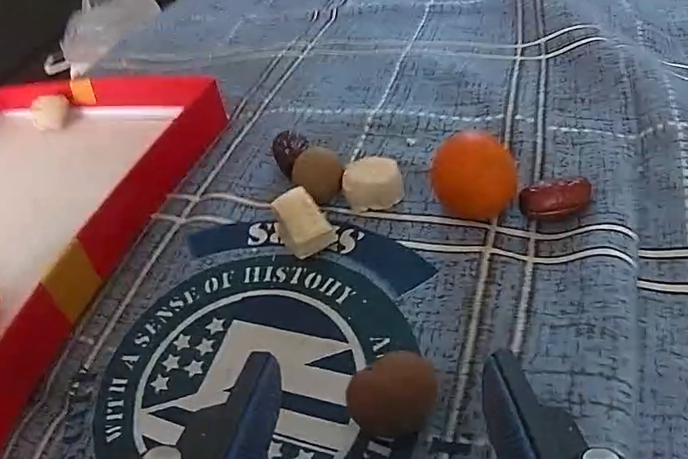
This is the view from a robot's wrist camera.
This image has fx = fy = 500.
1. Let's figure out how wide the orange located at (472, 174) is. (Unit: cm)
3.3 cm
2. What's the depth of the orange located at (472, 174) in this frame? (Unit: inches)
I'd estimate 6.9 in.
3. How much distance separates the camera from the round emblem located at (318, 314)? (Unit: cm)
The depth is 17.1 cm.
